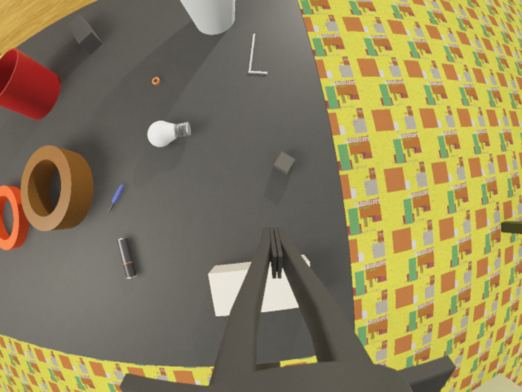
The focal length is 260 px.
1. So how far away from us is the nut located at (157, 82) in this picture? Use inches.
11.9 in
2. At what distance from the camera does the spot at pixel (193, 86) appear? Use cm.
30.5 cm
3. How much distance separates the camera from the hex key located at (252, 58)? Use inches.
11.9 in
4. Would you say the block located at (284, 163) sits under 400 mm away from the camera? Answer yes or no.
Yes
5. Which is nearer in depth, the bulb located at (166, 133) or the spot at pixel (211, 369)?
The bulb located at (166, 133)
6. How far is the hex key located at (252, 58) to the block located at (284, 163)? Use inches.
5.9 in
